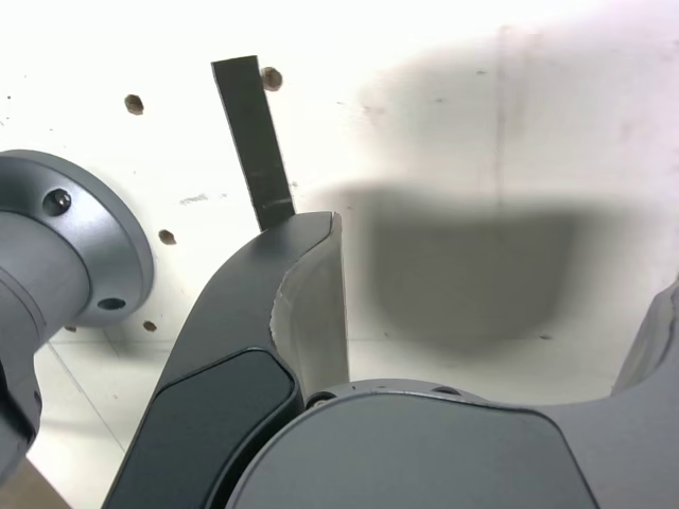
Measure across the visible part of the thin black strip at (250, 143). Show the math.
Physical size ≈ 1.9 cm
Opposite edges: (235, 147), (276, 137)
Size in pixels = √((276 - 235)² + (147 - 137)²) = 42 px
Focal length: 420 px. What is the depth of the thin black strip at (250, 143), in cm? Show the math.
Distance = focal length · physical size / size in pixels = 420 · 1.9 / 42 = 19.0 cm
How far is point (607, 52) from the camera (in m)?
0.144
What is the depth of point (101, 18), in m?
0.163
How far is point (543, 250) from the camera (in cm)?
18.7
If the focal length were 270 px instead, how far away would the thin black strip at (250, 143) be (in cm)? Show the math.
Distance = focal length · physical size / size in pixels = 270 · 1.9 / 42 = 12.2 cm
